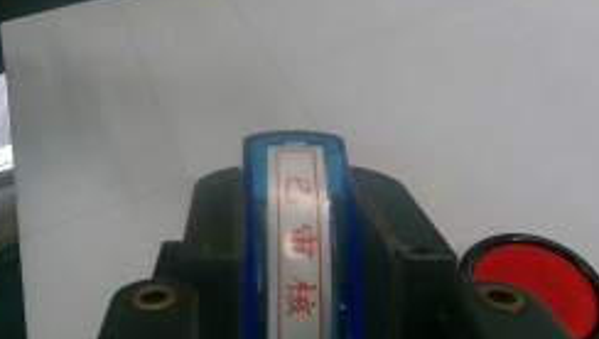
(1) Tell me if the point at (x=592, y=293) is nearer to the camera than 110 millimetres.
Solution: nope
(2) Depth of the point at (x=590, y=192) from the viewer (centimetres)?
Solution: 31.9 centimetres
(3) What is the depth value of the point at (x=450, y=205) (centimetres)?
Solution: 31.5 centimetres
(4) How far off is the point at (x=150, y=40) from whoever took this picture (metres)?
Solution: 0.435 metres
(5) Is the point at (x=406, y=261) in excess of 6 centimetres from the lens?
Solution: yep
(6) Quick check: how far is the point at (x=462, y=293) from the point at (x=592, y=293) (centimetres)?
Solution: 22.6 centimetres
